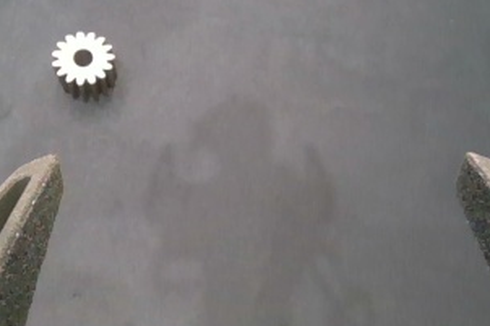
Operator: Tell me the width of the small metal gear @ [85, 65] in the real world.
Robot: Approximately 43 millimeters.
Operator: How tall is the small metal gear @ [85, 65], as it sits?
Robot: I'd say 25 millimeters.
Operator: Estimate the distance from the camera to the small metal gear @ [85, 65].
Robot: 379 millimeters from the camera.
